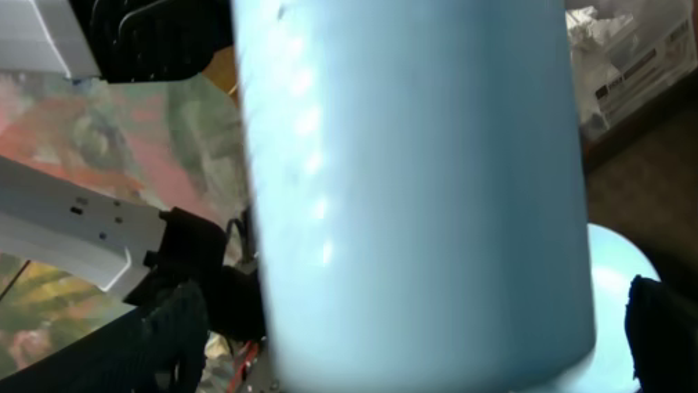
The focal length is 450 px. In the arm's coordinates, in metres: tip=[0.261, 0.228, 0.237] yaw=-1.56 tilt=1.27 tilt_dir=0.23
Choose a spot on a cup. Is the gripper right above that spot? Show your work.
Cup: pixel (412, 145)
Spot straight below the gripper: (406, 320)
Error right in the image: about 0.028 m
Error up in the image: about 0.005 m
Image right, in the arm's axes = (cos(yaw), sin(yaw)) = (cos(-1.56), sin(-1.56)) = (0.011, -1.000)
Image up, in the arm's axes = (-sin(yaw), cos(yaw)) = (1.000, 0.011)
Move = error right * image right + error up * image up = 0.028 * (0.011, -1.000) + 0.005 * (1.000, 0.011) = (0.005, -0.028) m
Goal = tip + move = (0.261, 0.228) + (0.005, -0.028) = (0.266, 0.200) m
Distance to move = sqrt(0.005^2 + (-0.028)^2) = 0.028 m
Lined up (within 0.02 m)? 0.028 >= 0.02, so no
